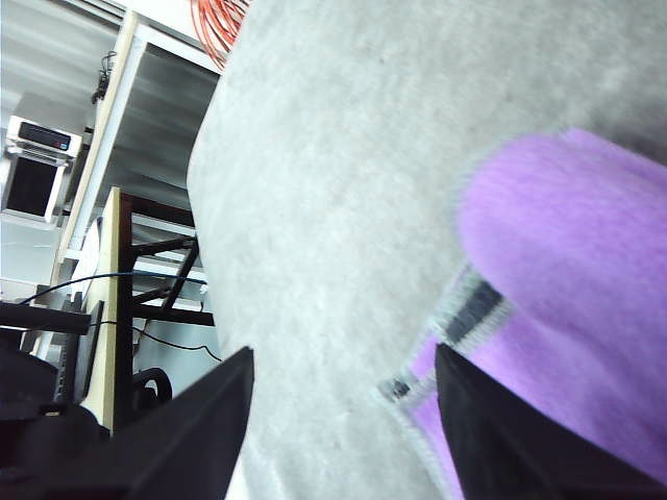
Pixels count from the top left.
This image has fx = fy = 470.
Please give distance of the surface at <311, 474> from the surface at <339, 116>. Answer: 20.6 cm
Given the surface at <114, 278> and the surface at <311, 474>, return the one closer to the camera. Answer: the surface at <311, 474>
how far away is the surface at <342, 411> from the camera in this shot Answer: 22.9 cm
